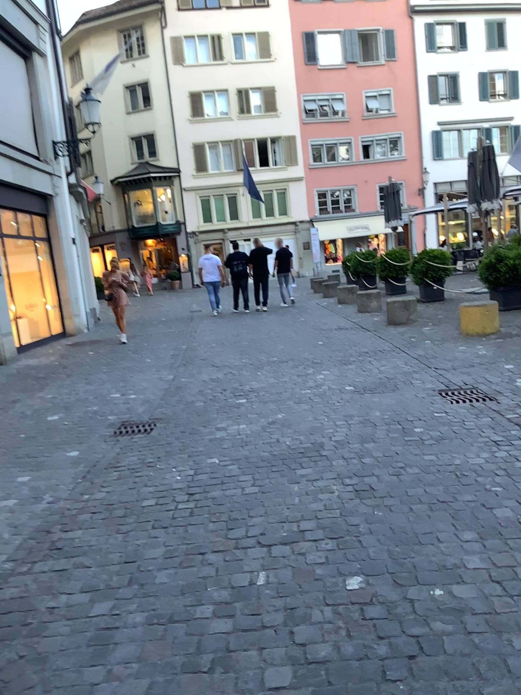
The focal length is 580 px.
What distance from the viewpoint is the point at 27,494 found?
3705 millimetres

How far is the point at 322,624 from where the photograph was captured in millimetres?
2025

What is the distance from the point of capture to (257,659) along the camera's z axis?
190 centimetres

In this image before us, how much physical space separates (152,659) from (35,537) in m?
1.37

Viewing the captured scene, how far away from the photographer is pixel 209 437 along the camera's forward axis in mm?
4543

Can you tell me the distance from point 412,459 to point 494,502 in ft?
2.45

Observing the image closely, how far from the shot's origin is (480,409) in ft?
14.9

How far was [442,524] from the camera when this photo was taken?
2672 mm

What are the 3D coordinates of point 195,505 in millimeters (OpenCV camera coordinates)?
(-356, 919, 3223)

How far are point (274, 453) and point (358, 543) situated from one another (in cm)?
144

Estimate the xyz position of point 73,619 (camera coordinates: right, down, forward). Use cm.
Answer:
(-73, 109, 226)

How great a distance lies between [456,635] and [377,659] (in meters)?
0.28

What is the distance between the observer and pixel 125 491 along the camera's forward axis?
11.7 feet

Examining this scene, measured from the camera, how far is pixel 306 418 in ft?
15.5

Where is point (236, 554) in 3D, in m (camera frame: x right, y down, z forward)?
(-0.10, 0.96, 2.60)

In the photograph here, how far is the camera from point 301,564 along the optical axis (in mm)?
2436

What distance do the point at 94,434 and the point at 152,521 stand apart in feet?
6.64
